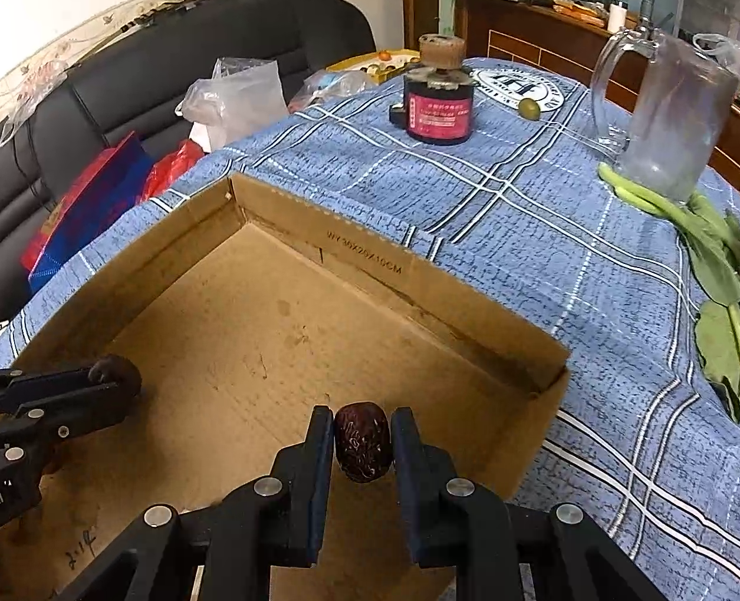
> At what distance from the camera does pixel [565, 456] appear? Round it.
Approximately 5 inches.
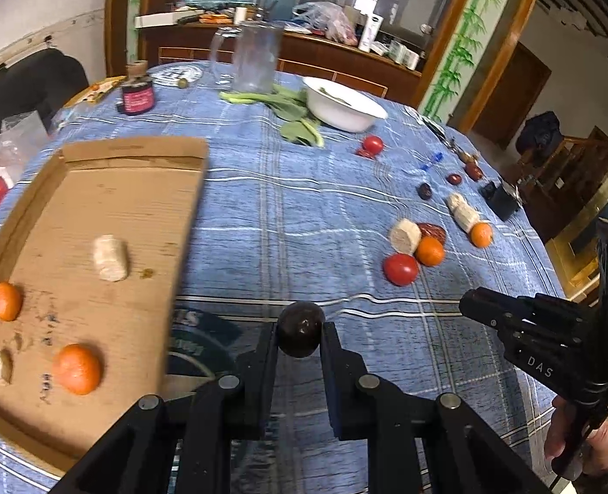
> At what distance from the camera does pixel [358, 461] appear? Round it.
Approximately 5 inches.
